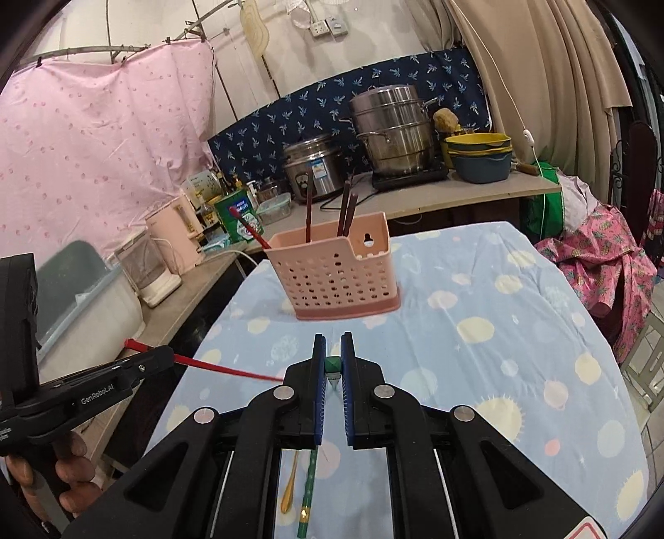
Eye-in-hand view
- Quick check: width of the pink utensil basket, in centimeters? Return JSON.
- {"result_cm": 18.0}
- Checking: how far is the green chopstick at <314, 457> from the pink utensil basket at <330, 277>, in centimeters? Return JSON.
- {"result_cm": 25.3}
